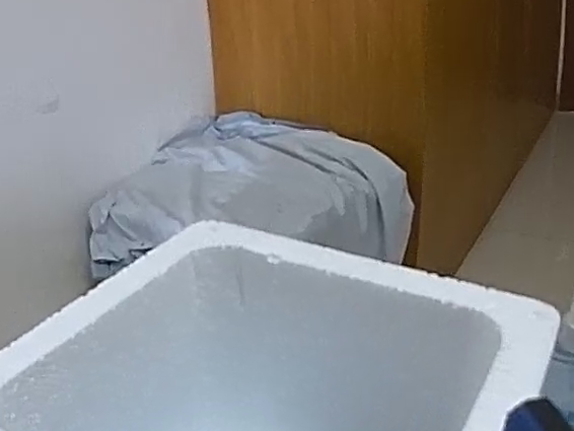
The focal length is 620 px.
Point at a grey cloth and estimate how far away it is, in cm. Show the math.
Pixel: (252, 170)
Edge pixels: (99, 200), (405, 181)
Span in the image = sqrt((405 - 99)^2 + (200 - 181)^2) = 307 px
True span ≈ 68.4 cm
Distance = focal length * true span / span in the image = 620 * 68.4 / 307 = 138.1 cm
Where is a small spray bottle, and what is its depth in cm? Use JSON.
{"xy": [573, 372], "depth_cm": 30.3}
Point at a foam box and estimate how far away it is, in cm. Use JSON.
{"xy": [370, 376], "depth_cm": 26.9}
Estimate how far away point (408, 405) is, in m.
0.26
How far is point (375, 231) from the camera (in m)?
1.32
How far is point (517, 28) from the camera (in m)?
2.10
